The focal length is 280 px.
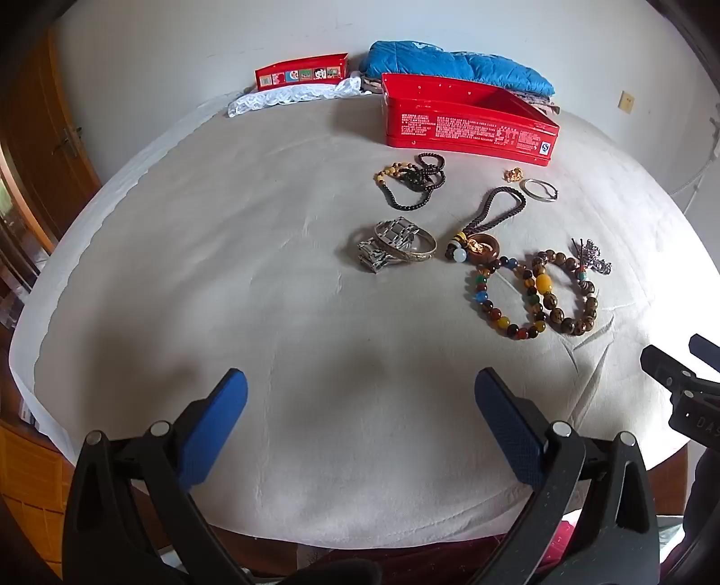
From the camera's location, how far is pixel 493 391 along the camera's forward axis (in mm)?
89

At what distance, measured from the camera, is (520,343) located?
158 mm

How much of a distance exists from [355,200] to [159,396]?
0.755ft

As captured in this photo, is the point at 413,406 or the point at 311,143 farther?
the point at 311,143

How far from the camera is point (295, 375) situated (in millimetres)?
154

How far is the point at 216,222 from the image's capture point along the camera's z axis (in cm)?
24.1

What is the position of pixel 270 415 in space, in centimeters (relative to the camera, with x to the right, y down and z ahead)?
(-5.2, 6.7, 14.1)

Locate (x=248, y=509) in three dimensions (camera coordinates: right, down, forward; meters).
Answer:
(-0.062, 0.116, 0.108)

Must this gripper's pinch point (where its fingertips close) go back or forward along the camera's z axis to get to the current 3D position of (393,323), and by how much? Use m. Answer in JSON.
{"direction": "forward", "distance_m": 0.041}

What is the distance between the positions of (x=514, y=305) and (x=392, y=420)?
116 mm

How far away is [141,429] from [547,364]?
277mm

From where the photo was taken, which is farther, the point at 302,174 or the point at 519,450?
the point at 302,174

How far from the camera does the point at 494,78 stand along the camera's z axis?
425 millimetres

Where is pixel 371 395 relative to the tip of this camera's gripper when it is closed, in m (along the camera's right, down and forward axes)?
(0.006, 0.020, 0.016)

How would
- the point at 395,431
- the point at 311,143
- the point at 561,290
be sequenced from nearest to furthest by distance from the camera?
the point at 395,431, the point at 561,290, the point at 311,143

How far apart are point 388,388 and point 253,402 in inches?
3.10

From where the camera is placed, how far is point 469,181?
0.876ft

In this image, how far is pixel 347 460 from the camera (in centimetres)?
12.6

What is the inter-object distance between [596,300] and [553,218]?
0.374ft

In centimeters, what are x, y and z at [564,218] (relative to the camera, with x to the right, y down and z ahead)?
(22.2, -8.5, 23.6)

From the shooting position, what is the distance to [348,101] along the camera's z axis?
18.00 inches

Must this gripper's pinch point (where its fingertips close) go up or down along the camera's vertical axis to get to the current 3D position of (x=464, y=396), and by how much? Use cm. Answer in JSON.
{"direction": "down", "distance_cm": 2.2}

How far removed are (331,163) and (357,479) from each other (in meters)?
0.30

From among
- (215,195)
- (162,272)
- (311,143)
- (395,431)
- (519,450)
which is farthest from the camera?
(311,143)

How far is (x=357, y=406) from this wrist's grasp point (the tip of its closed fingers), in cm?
2.8

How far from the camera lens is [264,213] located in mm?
242

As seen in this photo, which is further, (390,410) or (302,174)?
(302,174)
